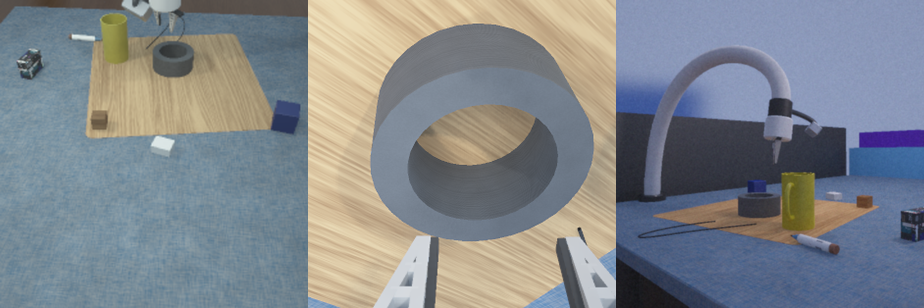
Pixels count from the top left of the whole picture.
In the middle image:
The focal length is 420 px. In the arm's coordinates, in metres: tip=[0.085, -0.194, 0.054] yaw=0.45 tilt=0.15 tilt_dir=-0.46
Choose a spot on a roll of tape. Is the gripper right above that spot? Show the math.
Roll of tape: pixel (496, 184)
Where the gripper would land: (469, 96)
Gap right in the image ≈ 0.020 m
Gap up in the image ≈ -0.078 m
Image right, in the arm's axes = (cos(yaw), sin(yaw)) = (cos(0.45), sin(0.45)) = (0.900, 0.435)
Image up, in the arm's axes = (-sin(yaw), cos(yaw)) = (-0.435, 0.900)
Move = gap right × image right + gap up × image up = 0.020 × (0.900, 0.435) + (-0.078) × (-0.435, 0.900) = (0.052, -0.061) m
Goal = tip + move = (0.085, -0.194) + (0.052, -0.061) = (0.137, -0.255) m
Length of the move = √(0.052² + (-0.061)²) = 0.080 m
Lined up (within 0.02 m)? 0.080 ≥ 0.02, so no
